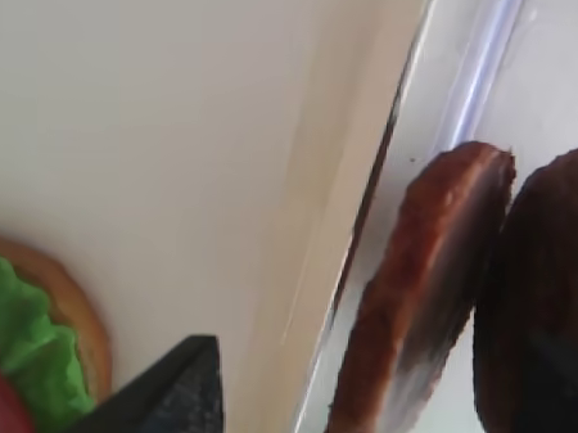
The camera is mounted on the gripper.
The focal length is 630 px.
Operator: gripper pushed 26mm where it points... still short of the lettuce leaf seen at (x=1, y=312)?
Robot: yes
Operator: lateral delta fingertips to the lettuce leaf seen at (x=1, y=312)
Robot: left by 0.108m
